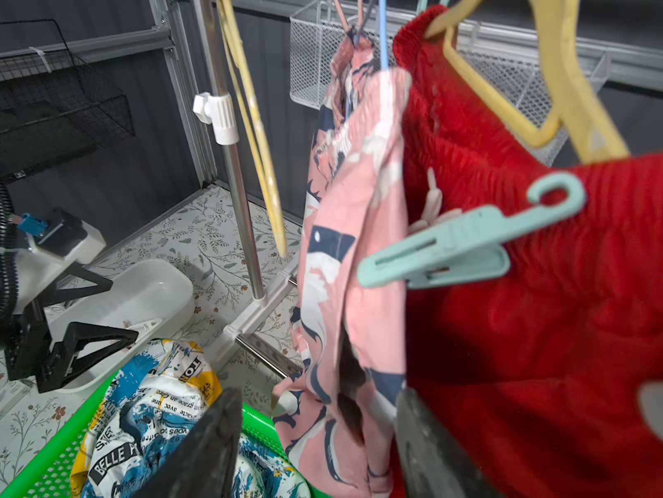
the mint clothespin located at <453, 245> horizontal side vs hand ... right
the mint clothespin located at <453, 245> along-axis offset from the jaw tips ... 1.1 in
